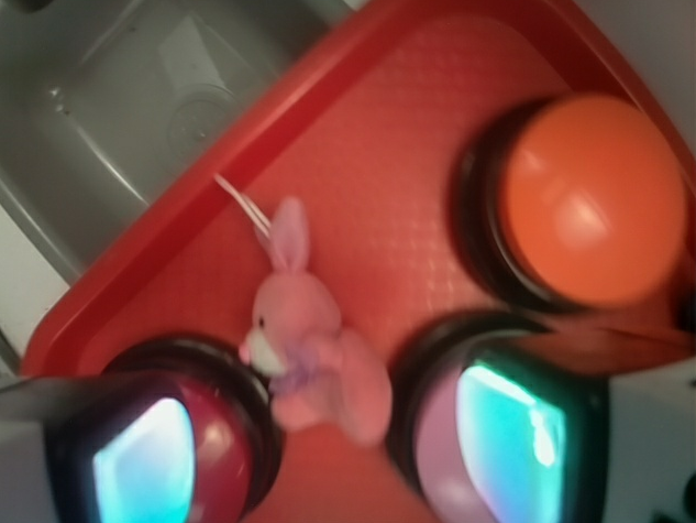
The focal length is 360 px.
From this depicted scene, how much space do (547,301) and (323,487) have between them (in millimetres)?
117

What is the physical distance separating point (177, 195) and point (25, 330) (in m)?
0.11

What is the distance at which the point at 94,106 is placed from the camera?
8.06 inches

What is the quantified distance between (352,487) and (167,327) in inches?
4.07

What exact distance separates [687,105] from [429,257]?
0.455 feet

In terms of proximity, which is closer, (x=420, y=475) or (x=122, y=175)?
(x=420, y=475)

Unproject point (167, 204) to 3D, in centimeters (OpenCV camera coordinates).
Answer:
(-6.7, -2.1, 13.0)

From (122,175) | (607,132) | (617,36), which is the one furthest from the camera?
(122,175)

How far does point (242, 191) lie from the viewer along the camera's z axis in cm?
14.5

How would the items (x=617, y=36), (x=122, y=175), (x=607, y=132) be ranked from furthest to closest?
1. (x=122, y=175)
2. (x=617, y=36)
3. (x=607, y=132)

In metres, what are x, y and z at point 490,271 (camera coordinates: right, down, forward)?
(0.054, 0.004, 0.138)

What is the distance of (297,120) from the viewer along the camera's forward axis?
0.14 meters

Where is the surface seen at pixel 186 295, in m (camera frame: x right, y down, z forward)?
(-0.067, 0.014, 0.146)

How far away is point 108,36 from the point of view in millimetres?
203

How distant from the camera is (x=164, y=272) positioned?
0.477 ft

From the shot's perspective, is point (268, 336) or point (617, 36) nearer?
point (268, 336)

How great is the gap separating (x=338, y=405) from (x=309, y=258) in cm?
6.0

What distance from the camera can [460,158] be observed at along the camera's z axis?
0.487 feet

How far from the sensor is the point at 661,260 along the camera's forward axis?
0.12 metres

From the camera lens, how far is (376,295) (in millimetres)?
149

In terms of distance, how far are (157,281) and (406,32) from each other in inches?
5.67

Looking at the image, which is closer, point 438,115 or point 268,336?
point 268,336

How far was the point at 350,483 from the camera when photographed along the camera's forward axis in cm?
15.0
